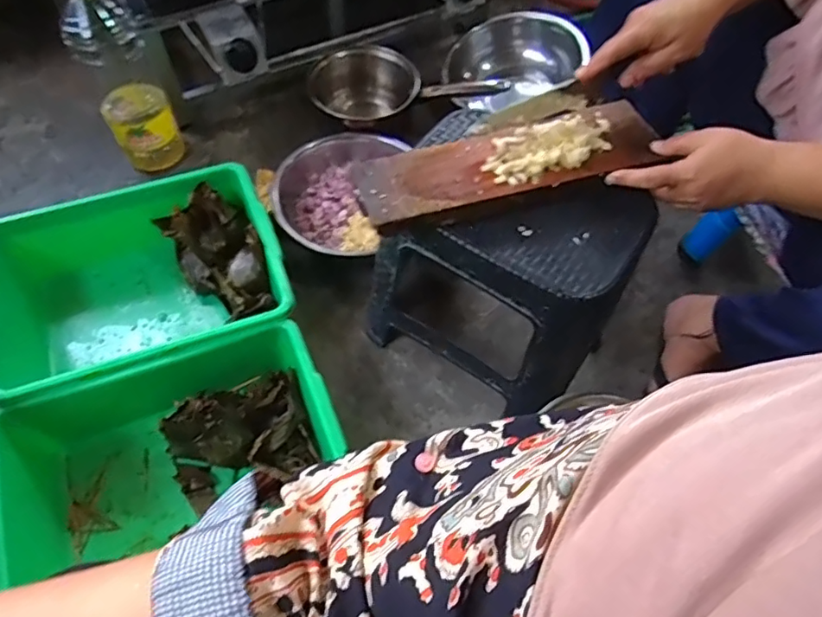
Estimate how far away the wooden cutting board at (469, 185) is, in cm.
62.3
